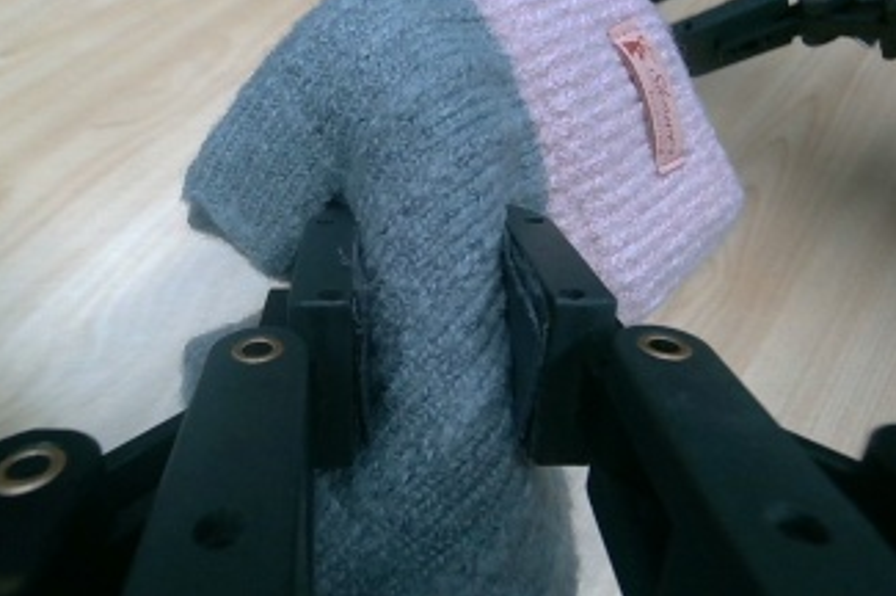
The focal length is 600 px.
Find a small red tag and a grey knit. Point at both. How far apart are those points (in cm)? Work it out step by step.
Small red tag: at (638, 51), depth ≈ 12.9 cm
Grey knit: at (376, 117), depth ≈ 9.9 cm
Gap across the image ≈ 6.1 cm
Depth gap = 12.9 - 9.9 = 3.0 cm
Total distance = sqrt(gap across the image^2 + depth gap^2) = sqrt(6.1^2 + 3.0^2) = 6.8 cm
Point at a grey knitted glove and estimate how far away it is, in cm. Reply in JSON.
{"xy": [445, 103], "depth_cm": 9.9}
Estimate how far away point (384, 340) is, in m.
0.093
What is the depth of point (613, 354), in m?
0.074
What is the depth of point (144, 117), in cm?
26.6
